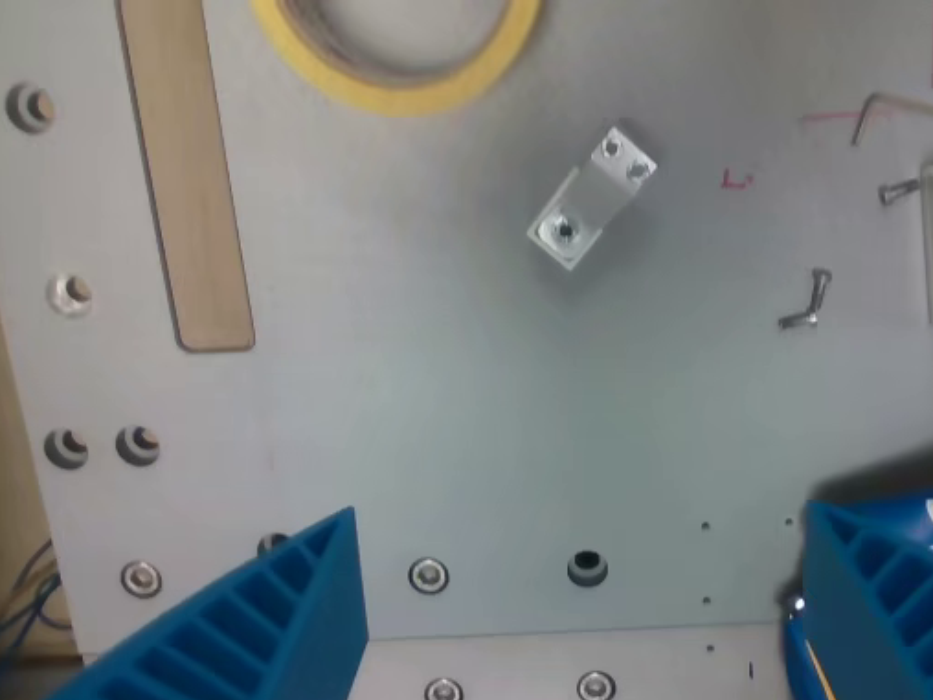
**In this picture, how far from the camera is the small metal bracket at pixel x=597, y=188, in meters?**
0.403 meters

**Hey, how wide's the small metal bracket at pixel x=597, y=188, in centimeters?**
2.1 centimeters

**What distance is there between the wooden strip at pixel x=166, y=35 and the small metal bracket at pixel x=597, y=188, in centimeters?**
16.7 centimeters

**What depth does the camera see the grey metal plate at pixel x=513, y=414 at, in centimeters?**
46.1 centimeters

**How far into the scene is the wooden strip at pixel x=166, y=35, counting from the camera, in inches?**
16.0 inches

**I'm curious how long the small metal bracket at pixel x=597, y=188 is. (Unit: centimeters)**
5.2 centimeters

